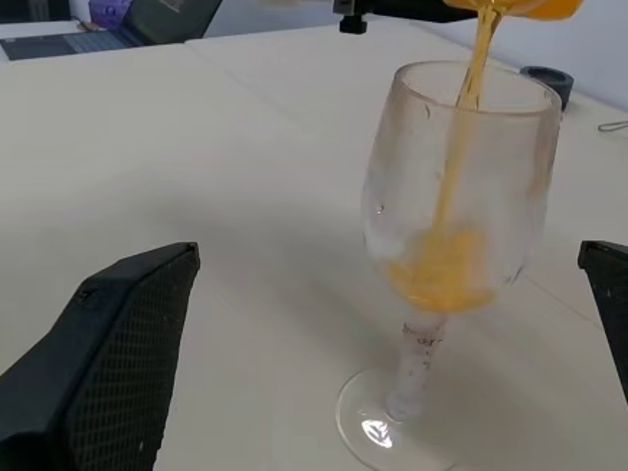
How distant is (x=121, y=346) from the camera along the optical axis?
72mm

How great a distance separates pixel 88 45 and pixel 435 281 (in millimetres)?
1040

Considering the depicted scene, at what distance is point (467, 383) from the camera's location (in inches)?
12.17

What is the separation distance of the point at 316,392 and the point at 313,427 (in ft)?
0.069

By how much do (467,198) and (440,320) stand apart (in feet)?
0.238

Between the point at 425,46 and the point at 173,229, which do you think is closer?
the point at 173,229

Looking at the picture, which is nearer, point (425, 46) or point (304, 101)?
point (304, 101)

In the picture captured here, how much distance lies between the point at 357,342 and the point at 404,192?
144mm

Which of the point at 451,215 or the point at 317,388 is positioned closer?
the point at 451,215

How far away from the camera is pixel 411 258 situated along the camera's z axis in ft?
0.716

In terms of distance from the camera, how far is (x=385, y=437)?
0.917 ft

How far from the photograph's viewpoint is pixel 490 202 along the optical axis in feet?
0.660

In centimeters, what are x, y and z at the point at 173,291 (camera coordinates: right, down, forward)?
(-2.2, 0.9, 9.2)

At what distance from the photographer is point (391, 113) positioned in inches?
8.06

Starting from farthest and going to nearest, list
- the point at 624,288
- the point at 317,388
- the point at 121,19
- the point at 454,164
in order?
the point at 121,19, the point at 317,388, the point at 454,164, the point at 624,288

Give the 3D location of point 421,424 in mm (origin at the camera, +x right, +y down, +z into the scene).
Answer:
(54, 94, 287)

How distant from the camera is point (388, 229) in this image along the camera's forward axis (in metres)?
0.220

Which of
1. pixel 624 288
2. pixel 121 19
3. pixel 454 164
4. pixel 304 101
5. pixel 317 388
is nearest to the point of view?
pixel 624 288

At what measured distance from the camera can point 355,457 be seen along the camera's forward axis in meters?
0.270

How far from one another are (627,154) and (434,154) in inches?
18.32

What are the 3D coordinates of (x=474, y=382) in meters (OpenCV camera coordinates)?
(0.087, 0.080, 0.310)

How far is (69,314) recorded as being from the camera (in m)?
0.073

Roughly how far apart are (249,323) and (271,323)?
1.3 cm
